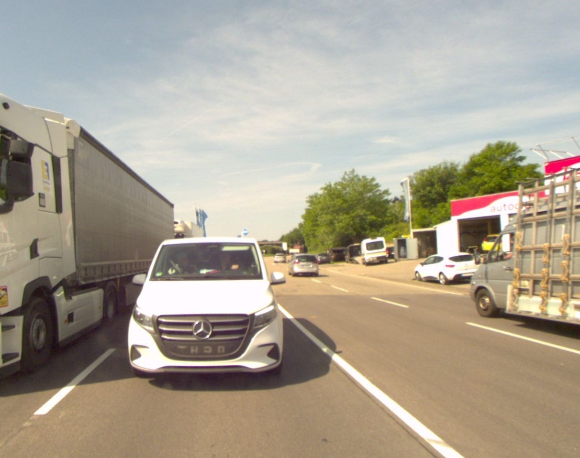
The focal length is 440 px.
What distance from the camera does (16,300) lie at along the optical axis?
4.84 metres

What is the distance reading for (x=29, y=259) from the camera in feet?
17.2

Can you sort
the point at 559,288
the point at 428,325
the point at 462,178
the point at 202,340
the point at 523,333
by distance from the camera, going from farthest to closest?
the point at 462,178 > the point at 428,325 > the point at 523,333 > the point at 559,288 > the point at 202,340

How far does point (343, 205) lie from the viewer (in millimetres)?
61547

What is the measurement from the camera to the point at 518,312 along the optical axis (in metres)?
9.86

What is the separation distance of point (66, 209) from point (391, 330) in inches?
277

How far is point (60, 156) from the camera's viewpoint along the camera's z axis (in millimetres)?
6505

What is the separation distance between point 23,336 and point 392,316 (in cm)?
921

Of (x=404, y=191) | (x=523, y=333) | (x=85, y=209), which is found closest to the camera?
(x=85, y=209)

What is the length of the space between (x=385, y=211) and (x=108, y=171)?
2321 inches

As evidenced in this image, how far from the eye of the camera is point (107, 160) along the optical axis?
30.1 feet

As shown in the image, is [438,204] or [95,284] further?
[438,204]

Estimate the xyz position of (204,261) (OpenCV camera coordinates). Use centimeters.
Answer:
(-130, 48, 620)

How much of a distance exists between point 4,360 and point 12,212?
1.85 metres

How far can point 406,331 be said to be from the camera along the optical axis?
31.6ft

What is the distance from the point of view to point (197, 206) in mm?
73698

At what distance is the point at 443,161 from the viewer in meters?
53.7

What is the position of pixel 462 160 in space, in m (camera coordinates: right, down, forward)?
(18.14, -7.33, 52.95)

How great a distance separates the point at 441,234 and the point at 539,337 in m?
31.8

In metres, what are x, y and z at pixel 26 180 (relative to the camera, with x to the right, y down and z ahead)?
(-3.49, -0.64, 5.27)

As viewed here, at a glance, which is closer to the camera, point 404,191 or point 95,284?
point 95,284

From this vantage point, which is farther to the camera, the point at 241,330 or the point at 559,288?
the point at 559,288

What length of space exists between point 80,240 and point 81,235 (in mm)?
159
